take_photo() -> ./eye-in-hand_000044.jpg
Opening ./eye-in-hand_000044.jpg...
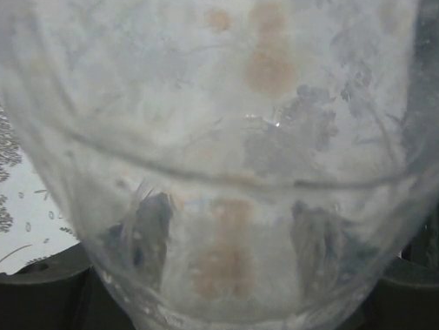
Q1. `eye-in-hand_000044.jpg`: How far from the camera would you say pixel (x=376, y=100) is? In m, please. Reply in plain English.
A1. Pixel (x=376, y=100) lies at roughly 0.254m from the camera.

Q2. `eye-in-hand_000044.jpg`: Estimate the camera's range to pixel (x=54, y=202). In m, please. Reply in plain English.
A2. Seen from the camera, pixel (x=54, y=202) lies at a depth of 0.226m.

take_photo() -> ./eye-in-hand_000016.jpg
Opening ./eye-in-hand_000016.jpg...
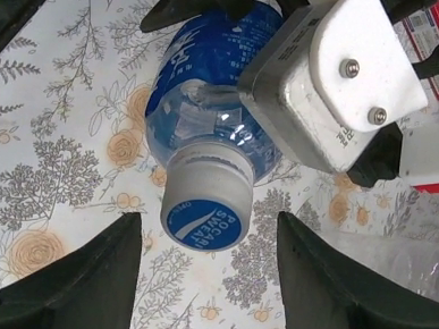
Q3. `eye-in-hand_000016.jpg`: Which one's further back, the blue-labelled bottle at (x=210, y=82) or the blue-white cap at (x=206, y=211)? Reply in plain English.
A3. Of the blue-labelled bottle at (x=210, y=82) and the blue-white cap at (x=206, y=211), the more distant from the viewpoint is the blue-labelled bottle.

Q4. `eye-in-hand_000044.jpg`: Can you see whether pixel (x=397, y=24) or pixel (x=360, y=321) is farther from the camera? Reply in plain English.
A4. Seen from the camera, of pixel (x=397, y=24) and pixel (x=360, y=321) the further one is pixel (x=397, y=24).

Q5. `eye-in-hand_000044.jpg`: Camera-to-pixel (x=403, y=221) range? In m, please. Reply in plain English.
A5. The distance from the camera to pixel (x=403, y=221) comes out to 0.226m.

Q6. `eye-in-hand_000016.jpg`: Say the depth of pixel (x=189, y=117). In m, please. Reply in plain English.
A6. The estimated depth of pixel (x=189, y=117) from the camera is 0.161m.

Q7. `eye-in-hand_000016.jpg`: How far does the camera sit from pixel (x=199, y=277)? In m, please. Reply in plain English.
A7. Seen from the camera, pixel (x=199, y=277) lies at a depth of 0.401m.

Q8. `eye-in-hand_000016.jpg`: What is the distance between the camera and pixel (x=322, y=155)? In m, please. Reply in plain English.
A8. Pixel (x=322, y=155) sits 0.139m from the camera.

